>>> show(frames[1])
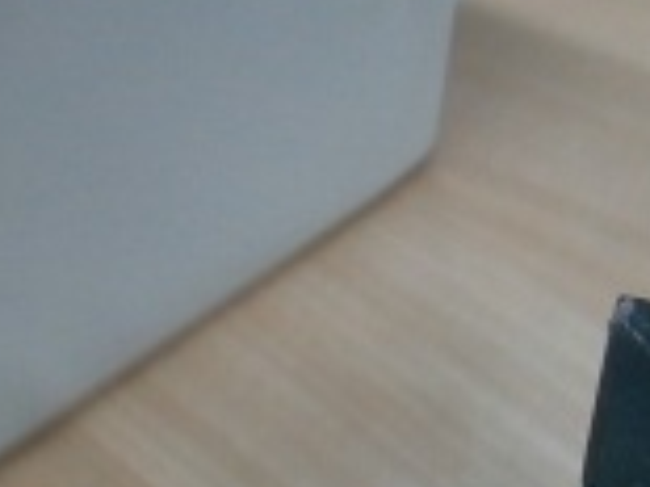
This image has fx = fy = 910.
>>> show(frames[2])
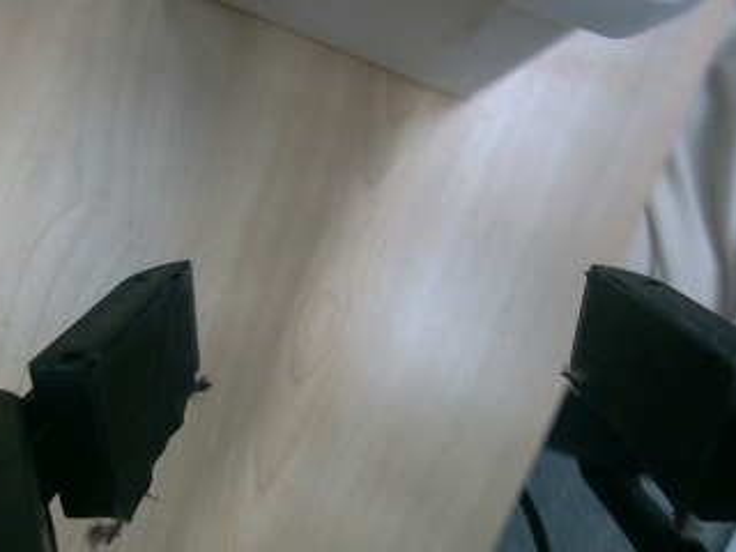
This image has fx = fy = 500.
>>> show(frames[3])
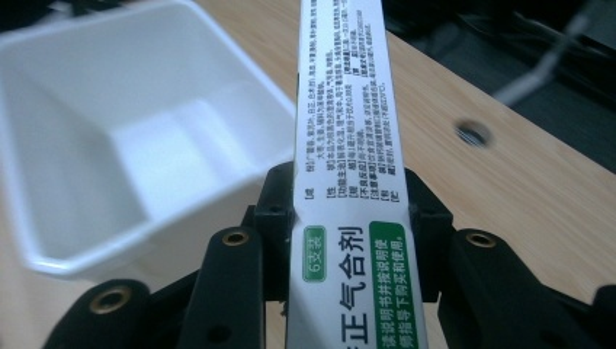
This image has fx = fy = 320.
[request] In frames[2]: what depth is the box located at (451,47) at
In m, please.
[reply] approx. 0.176 m
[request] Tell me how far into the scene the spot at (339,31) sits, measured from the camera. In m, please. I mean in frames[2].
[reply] approx. 0.197 m
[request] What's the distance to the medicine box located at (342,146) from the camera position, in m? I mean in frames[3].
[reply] approx. 0.086 m
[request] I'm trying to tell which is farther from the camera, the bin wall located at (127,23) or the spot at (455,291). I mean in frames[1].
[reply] the spot at (455,291)
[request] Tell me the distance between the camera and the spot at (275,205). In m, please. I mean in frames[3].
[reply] approx. 0.078 m
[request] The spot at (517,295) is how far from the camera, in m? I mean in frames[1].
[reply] approx. 0.204 m
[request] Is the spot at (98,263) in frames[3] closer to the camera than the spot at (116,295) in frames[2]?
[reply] no
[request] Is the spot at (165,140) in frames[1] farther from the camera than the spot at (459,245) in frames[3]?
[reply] yes
